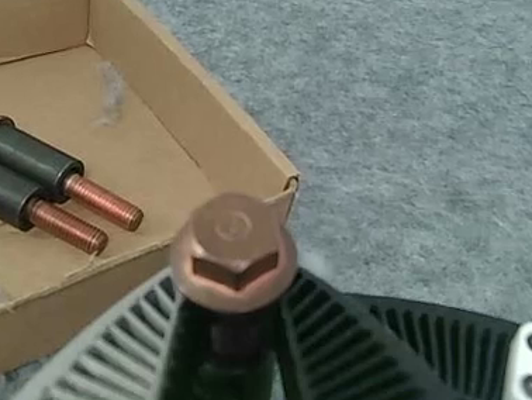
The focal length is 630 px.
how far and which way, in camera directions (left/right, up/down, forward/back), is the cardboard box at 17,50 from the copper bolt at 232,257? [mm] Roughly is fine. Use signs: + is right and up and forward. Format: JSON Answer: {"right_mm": -135, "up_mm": 87, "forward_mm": 233}
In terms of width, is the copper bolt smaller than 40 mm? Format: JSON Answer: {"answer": true}
